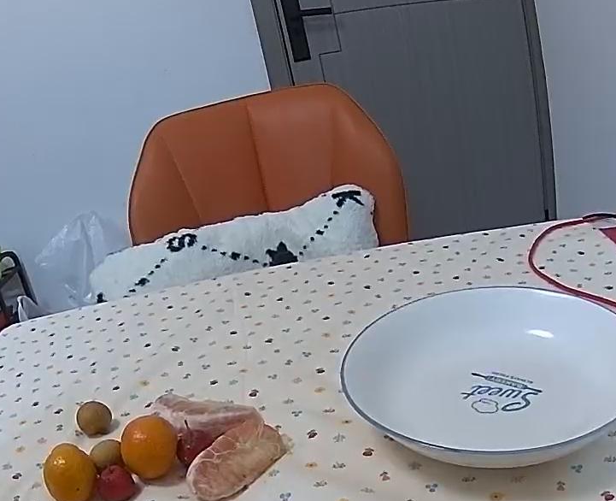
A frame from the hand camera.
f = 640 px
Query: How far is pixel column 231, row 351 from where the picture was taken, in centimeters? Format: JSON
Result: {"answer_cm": 56}
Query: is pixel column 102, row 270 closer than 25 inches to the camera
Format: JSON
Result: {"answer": false}
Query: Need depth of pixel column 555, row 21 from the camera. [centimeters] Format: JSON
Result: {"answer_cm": 178}
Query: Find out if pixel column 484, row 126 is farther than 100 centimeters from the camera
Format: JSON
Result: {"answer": true}
